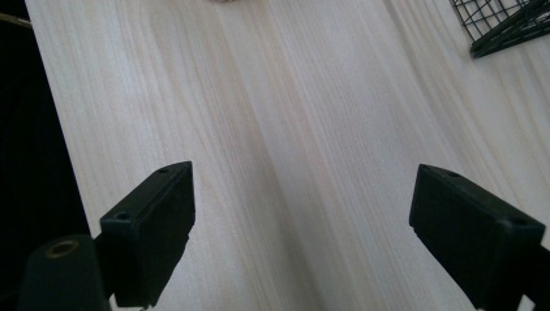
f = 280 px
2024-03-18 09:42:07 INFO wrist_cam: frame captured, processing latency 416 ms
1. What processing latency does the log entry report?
416 ms
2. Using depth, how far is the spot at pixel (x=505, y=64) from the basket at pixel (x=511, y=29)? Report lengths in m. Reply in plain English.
It's about 0.034 m.
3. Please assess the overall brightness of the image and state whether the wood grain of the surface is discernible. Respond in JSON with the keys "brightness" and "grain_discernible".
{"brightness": "somewhat dim", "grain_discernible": true}
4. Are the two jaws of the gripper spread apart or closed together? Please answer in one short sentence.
The two jaws are spread apart.
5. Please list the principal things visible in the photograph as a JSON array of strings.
["two black gripper jaws", "pale wood-grain surface", "part of a black wire mesh object", "small part of a tan object at the top edge"]
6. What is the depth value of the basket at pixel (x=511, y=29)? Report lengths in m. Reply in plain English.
Roughly 0.142 m from the viewpoint.
